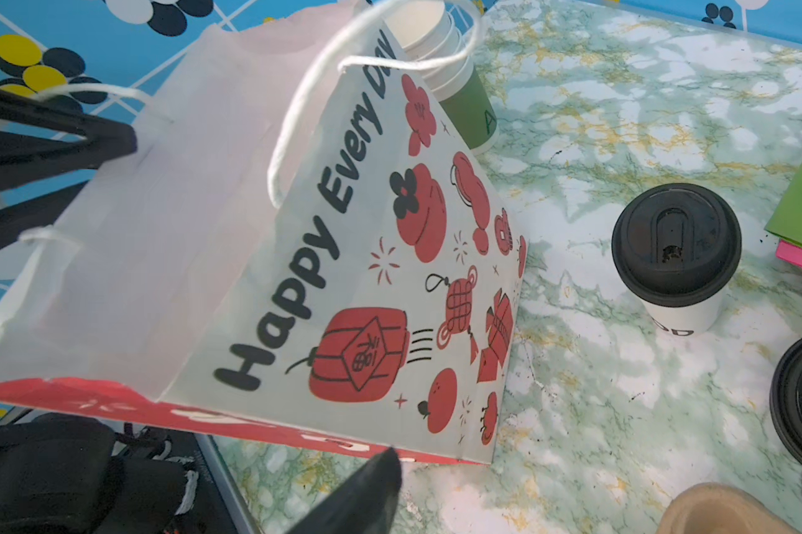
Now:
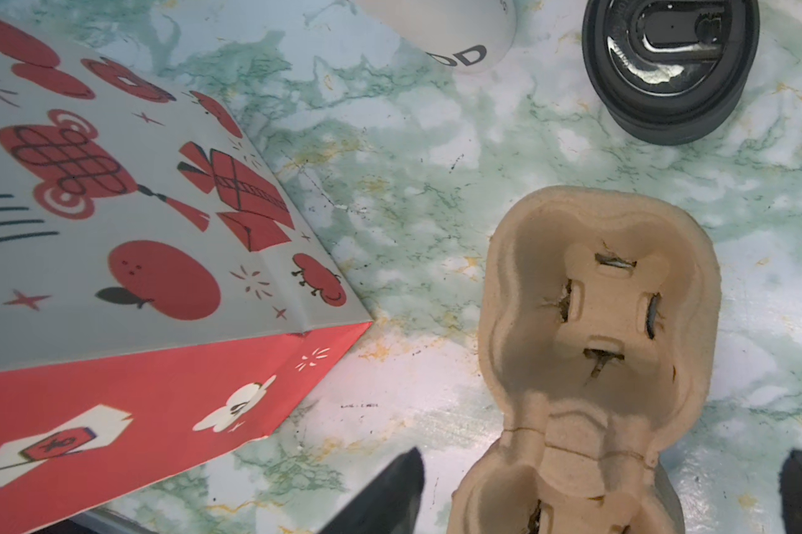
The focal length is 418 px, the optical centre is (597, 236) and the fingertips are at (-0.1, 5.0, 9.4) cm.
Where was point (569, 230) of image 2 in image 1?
[730, 525]
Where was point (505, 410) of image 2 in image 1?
out of view
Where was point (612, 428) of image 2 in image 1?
out of view
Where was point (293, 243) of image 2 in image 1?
[495, 382]
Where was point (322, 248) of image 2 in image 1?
[509, 404]
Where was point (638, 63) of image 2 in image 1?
out of view
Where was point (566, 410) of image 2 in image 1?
out of view
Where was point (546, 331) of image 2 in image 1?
out of view
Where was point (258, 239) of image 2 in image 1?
[484, 373]
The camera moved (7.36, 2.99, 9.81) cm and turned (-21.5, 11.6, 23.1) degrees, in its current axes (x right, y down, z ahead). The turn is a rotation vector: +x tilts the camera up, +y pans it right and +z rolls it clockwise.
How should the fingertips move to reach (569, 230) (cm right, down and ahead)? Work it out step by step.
Same point in image 1: (730, 525)
Lens distortion: small
Without the rotation = (730, 525) rotated by (21.5, -11.6, -23.1) degrees = (686, 285)
Parallax in x = 686 − 569 = 117 px
Pixels from centre = 686 − 597 = 89 px
Depth = (focal length × move right − pixels from centre × move ahead) / parallax = (418 × 7.36 − 89 × 9.81) / 117 = (3076.48 − 873.09) / 117 = 2203.39 / 117 = 18.8 cm
Right of the camera = (x − centre x) × depth / focal length = (569 − 597) × 18.8 / 418 = -1.3 cm
Down from the camera = (y − centre y) × depth / focal length = (230 − 236) × 18.8 / 418 = -0.3 cm
Offset = (right, down, depth) − fingertips = (-1.3, -0.3, 18.8) − (-0.1, 5.0, 9.4) = (-1.2, -5.3, 9.4) cm
Between the fingers? no
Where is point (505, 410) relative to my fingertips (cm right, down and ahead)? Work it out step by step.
Same point in image 1: out of view, so can't triangulate
Estimated depth ≈ 18.6 cm
Right of the camera ≈ -4.2 cm
Down from the camera ≈ 7.3 cm
Offset = (right, down, depth) − fingertips = (-4.2, 7.3, 18.6) − (-0.1, 5.0, 9.4) = (-4.1, 2.3, 9.2) cm
Between the fingers? no
